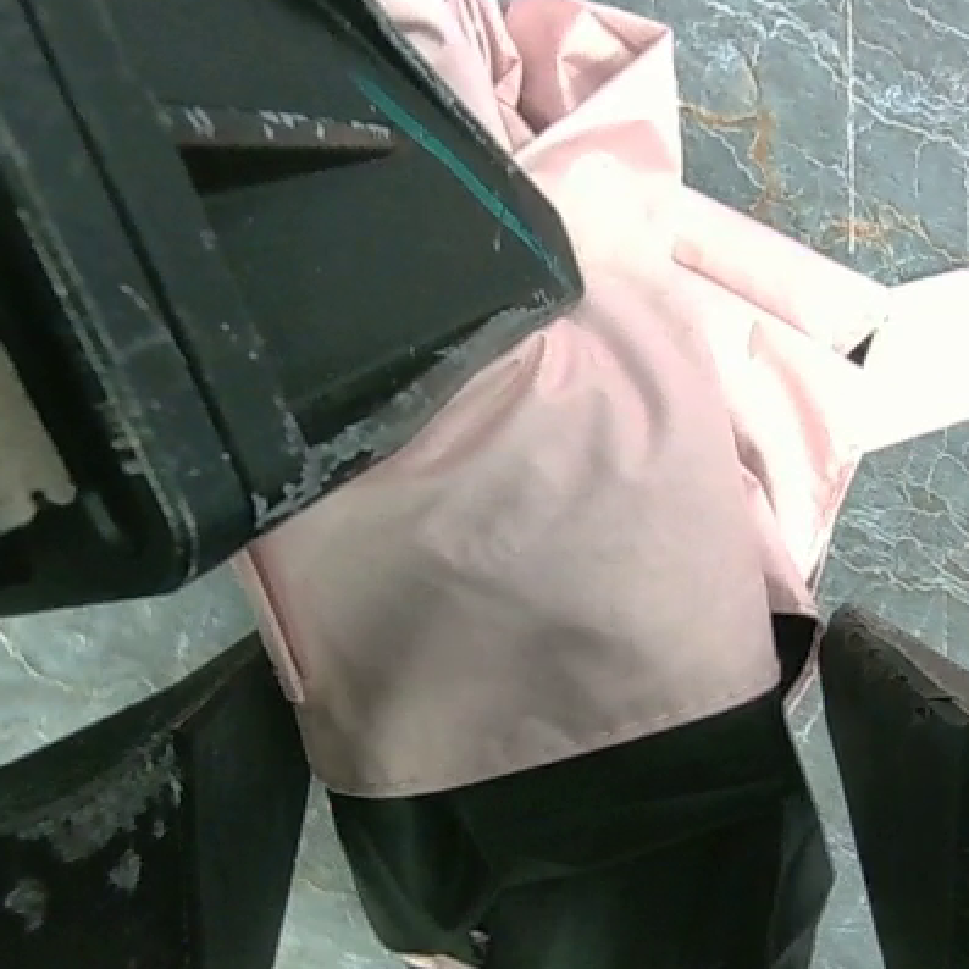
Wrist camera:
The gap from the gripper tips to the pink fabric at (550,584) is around 34 mm.
